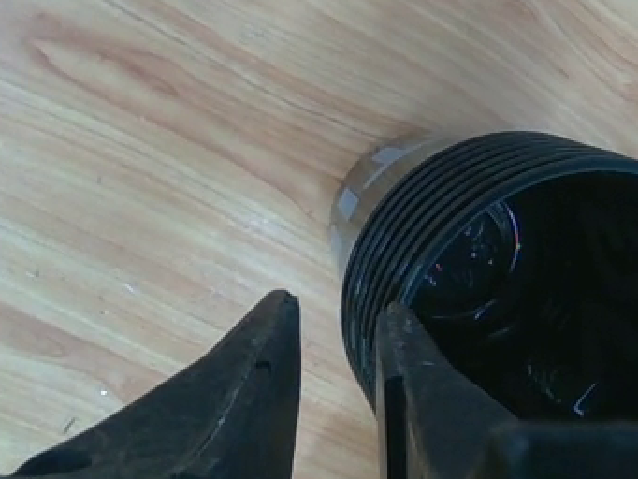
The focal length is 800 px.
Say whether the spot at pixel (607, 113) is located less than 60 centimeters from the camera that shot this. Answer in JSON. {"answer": true}
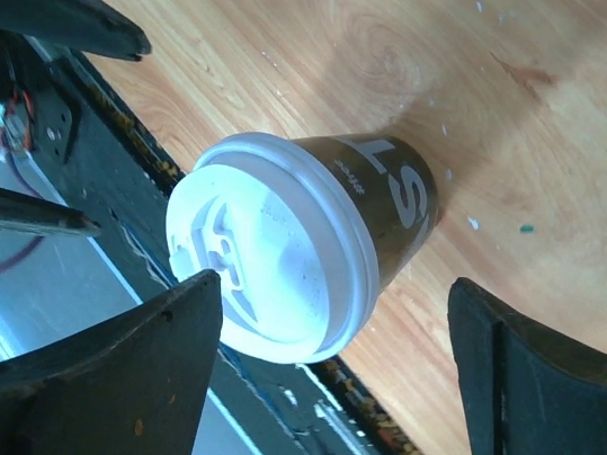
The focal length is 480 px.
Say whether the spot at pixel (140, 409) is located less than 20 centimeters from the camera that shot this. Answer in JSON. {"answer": true}
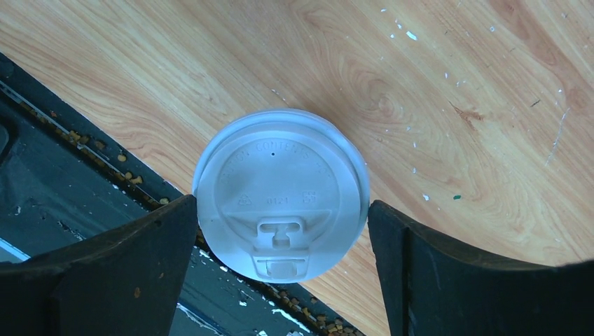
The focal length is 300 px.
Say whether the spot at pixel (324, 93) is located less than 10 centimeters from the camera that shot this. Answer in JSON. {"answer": false}
